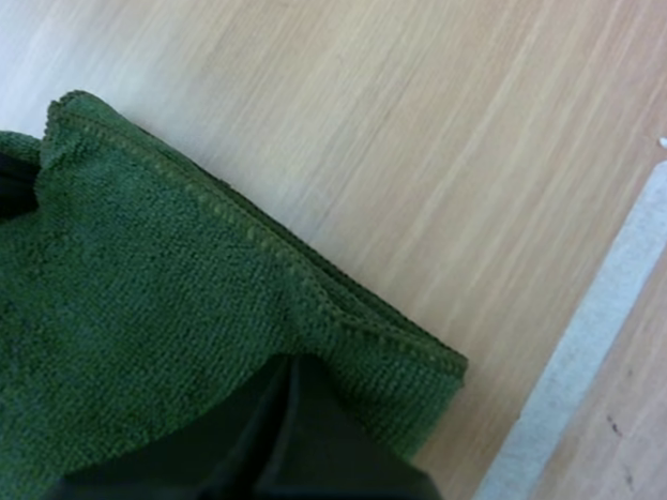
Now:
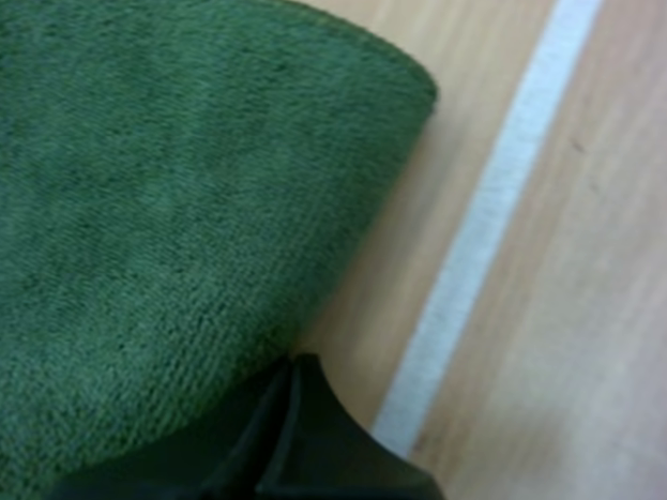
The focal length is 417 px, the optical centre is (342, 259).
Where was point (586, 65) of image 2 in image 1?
[634, 333]
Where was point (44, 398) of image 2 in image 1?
out of view
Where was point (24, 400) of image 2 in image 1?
out of view
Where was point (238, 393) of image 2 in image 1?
on the gripper
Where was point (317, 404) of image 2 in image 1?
on the gripper
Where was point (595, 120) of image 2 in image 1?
[638, 400]
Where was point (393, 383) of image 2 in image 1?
out of view
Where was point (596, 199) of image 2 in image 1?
[630, 494]
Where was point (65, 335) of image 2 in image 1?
out of view
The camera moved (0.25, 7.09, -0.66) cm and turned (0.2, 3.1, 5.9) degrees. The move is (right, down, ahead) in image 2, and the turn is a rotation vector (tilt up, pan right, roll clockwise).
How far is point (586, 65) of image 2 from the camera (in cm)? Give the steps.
In image 1: (634, 333)
Lens distortion: small
Without the rotation = (634, 333) rotated by (-0.2, -3.1, -5.9) degrees = (608, 304)
Parallax in y = 304 - 65 = 239 px
Pixels from centre = 304 - 259 = 45 px
Depth = (focal length * move down - pixels from centre * move ahead) / parallax = (417 * 7.09 - 45 * (-0.66)) / 239 = (2956.53 - (-29.7)) / 239 = 2986.23 / 239 = 12.5 cm
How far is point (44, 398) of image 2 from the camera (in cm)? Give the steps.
In image 1: out of view, so can't triangulate
Depth ≈ 9.4 cm
